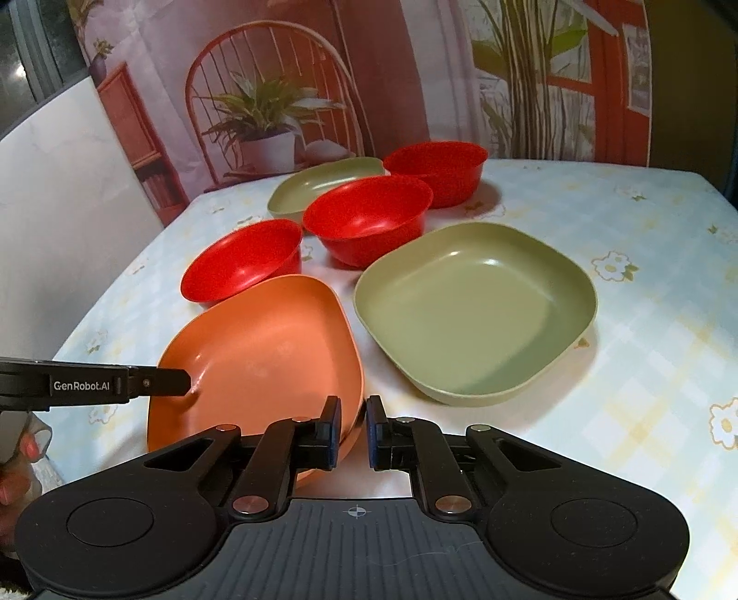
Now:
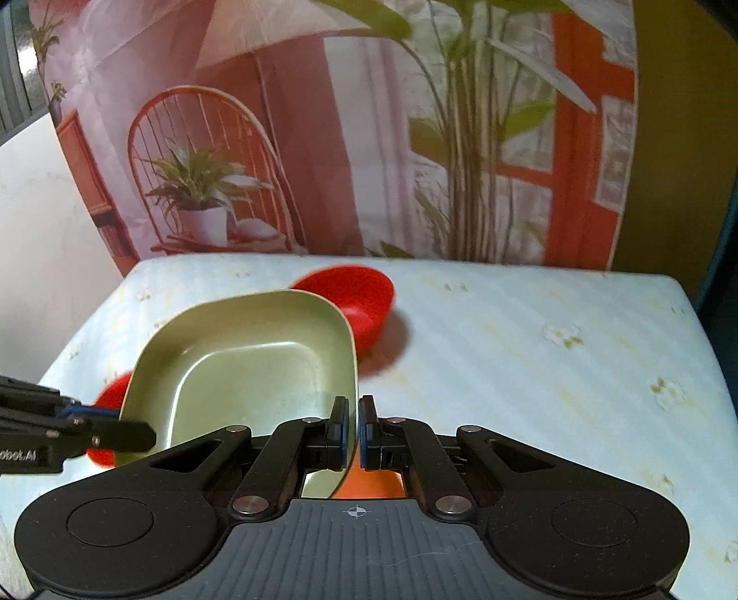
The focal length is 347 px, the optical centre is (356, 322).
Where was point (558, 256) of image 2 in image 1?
[606, 153]
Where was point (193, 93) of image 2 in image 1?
[263, 27]
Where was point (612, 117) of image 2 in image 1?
[631, 40]
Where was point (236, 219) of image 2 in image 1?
[305, 142]
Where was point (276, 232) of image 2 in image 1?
[346, 152]
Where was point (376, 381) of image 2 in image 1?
[493, 218]
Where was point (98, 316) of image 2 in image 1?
[162, 237]
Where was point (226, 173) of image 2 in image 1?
[296, 98]
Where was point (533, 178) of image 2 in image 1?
[578, 88]
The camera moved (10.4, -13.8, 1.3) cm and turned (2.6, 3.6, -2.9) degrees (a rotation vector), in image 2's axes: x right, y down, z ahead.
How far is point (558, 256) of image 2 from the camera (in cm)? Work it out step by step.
Match in image 1: (606, 153)
Lens distortion: too large to triangulate
Estimated depth ≈ 41.8 cm
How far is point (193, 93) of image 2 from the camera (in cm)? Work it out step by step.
Match in image 1: (263, 27)
Lens distortion: too large to triangulate
Estimated depth ≈ 43.3 cm
